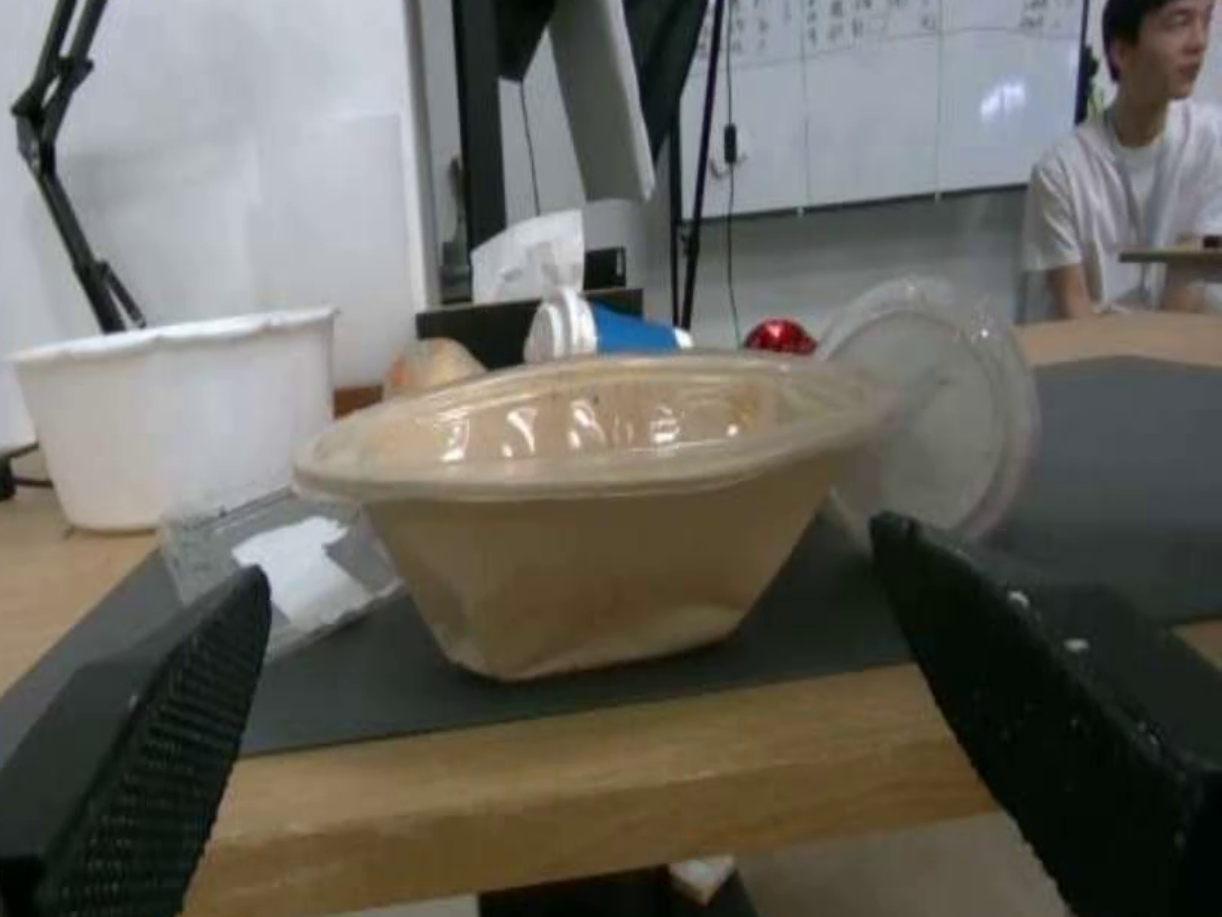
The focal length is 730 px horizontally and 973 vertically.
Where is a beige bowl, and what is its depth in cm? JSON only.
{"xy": [580, 510], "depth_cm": 19.3}
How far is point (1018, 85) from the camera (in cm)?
246.0
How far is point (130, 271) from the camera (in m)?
0.752
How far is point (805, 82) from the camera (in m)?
2.408
